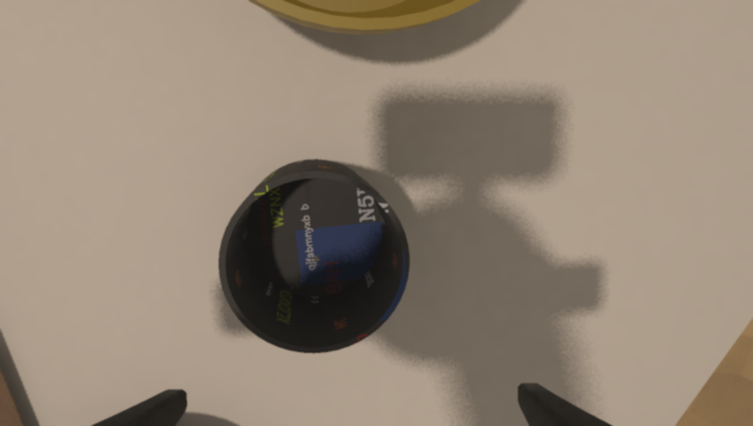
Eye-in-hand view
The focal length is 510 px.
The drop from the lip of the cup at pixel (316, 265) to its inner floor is 44 mm.
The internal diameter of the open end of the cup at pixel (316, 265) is 56 mm.
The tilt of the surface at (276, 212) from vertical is 90 deg.
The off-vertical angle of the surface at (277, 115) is 90 deg.
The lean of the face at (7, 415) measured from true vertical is 48 deg.
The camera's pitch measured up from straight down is 14 deg.
